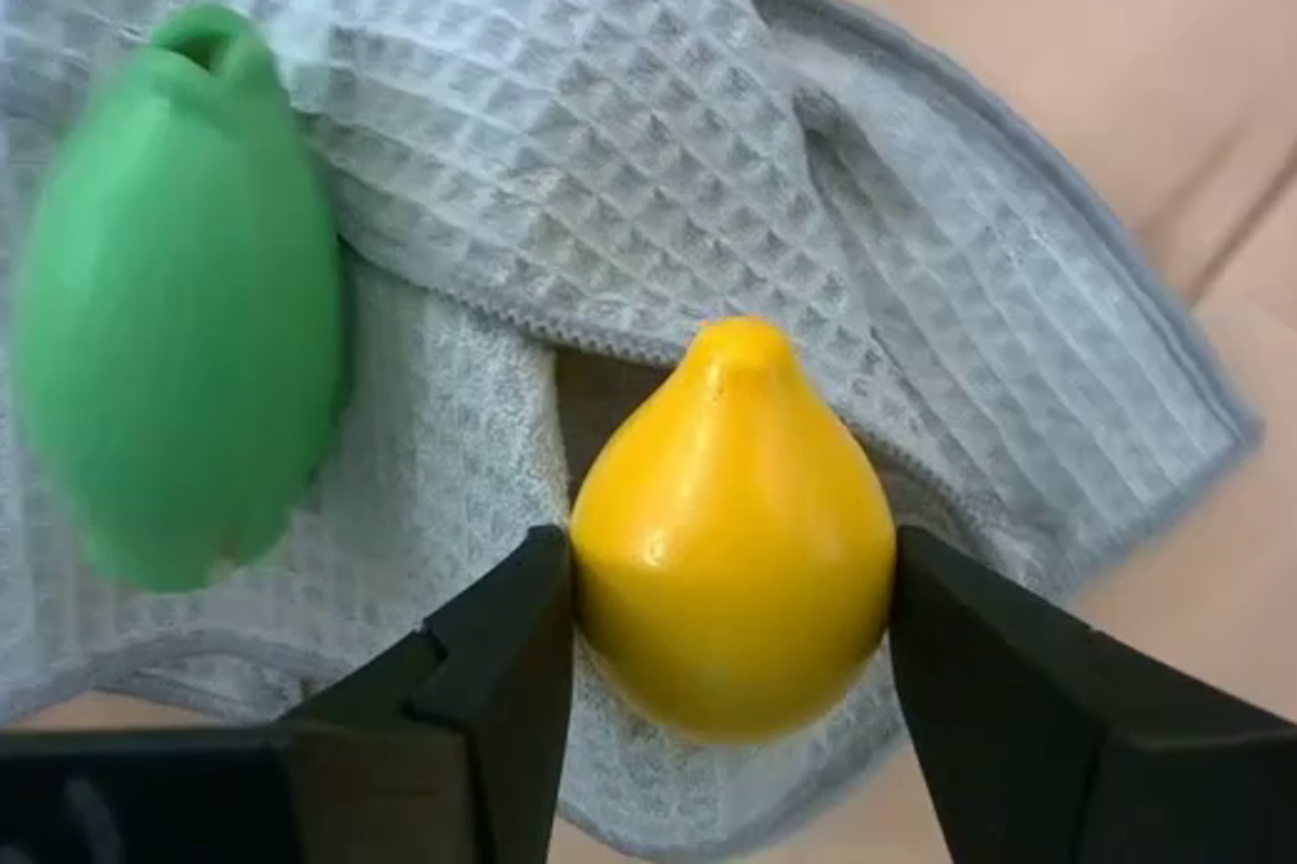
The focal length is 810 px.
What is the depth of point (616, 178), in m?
0.135
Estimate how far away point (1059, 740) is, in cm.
6.3
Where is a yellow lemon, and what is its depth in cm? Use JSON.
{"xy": [728, 554], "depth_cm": 8.8}
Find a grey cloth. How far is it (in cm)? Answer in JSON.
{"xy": [601, 168], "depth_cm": 13.4}
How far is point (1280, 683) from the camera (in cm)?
18.1
